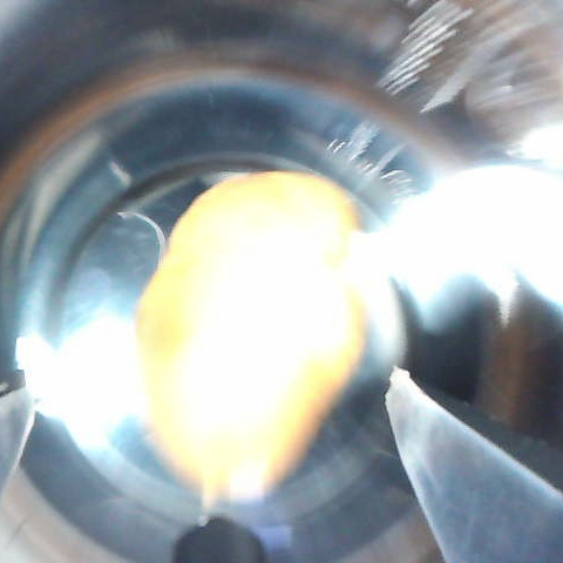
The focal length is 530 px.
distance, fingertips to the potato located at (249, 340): 0.6 inches
